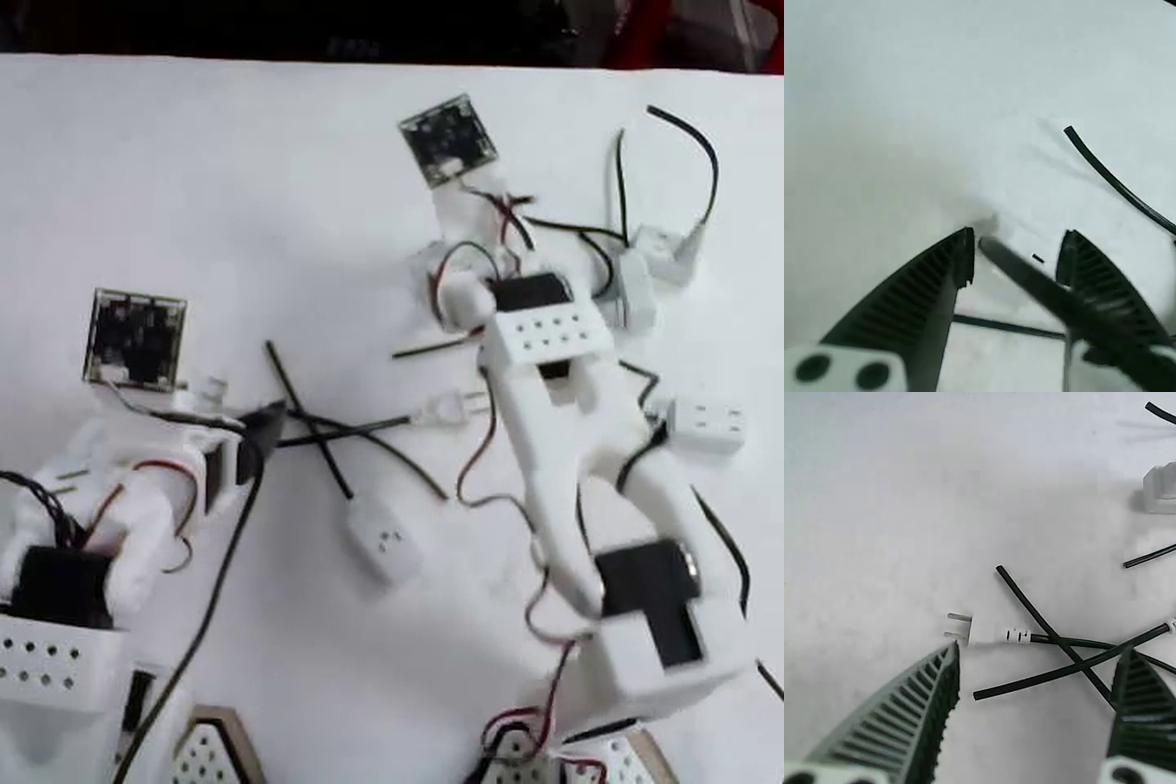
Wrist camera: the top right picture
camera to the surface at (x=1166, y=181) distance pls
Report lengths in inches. 9.1 in
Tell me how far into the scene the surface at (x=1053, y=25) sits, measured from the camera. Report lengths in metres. 0.251 m
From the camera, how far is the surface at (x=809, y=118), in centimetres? 21.1 cm
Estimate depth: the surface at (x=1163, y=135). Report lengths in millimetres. 240 mm
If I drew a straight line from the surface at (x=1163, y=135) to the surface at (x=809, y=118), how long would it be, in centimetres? 21.8 cm
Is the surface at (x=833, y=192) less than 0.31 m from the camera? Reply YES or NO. YES
